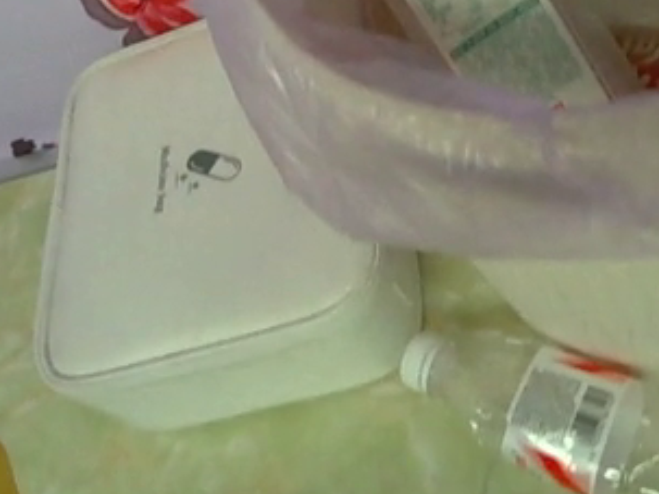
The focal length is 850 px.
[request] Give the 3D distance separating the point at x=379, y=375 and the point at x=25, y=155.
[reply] The 3D distance between the point at x=379, y=375 and the point at x=25, y=155 comes to 42.7 cm.
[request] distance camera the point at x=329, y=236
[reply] In this image, the depth of the point at x=329, y=236 is roughly 47.1 cm.
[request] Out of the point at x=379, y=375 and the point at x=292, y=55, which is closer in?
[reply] Checking the point at x=379, y=375 against the point at x=292, y=55, the one with less depth is the point at x=292, y=55.
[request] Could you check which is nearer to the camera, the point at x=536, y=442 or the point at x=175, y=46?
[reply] Of the point at x=536, y=442 and the point at x=175, y=46, the camera is closer to the point at x=536, y=442.
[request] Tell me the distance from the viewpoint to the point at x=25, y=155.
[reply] The point at x=25, y=155 has a depth from the camera of 77.4 cm.
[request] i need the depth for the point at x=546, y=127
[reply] The distance between the camera and the point at x=546, y=127 comes out to 20.6 cm.
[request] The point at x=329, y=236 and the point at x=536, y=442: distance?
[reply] The direct distance between the point at x=329, y=236 and the point at x=536, y=442 works out to 15.2 cm.
